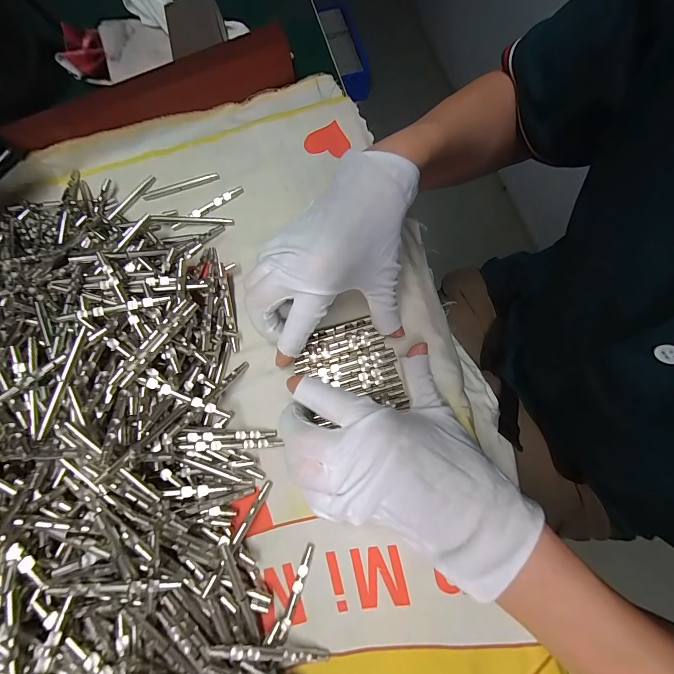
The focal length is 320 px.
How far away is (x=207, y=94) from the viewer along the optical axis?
11.22 inches

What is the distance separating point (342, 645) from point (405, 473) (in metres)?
0.123

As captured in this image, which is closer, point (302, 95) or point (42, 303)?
point (42, 303)

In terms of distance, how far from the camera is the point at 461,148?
0.796ft

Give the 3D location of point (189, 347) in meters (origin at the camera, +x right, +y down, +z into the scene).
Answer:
(-0.103, 0.007, 0.224)

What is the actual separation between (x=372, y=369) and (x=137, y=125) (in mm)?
297

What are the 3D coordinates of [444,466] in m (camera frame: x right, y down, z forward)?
(0.058, 0.069, 0.172)

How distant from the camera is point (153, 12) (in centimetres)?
31.9

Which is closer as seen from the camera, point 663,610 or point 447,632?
point 447,632

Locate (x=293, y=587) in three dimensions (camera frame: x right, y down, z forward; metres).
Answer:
(-0.028, 0.158, 0.204)

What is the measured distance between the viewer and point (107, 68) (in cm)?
31.2

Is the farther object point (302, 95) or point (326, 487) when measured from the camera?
point (302, 95)

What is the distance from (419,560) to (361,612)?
0.048 m

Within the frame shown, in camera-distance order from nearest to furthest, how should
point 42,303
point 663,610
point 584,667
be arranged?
point 584,667, point 42,303, point 663,610

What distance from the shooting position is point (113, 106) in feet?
0.898

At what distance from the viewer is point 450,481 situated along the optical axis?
16.9 cm

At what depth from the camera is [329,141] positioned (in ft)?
0.945

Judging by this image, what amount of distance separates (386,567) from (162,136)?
1.295 feet

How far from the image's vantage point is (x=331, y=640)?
0.198m

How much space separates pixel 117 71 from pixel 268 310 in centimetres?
31.3

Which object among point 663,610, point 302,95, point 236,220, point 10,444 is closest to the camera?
point 10,444

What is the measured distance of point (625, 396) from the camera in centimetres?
18.6

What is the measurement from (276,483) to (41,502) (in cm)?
12.8
